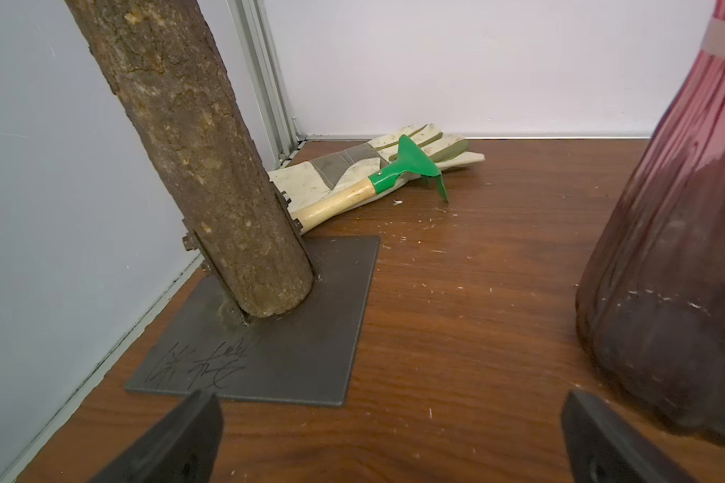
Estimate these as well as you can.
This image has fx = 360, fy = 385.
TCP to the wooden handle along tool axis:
24.7 cm
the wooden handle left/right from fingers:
left: 3.0 cm
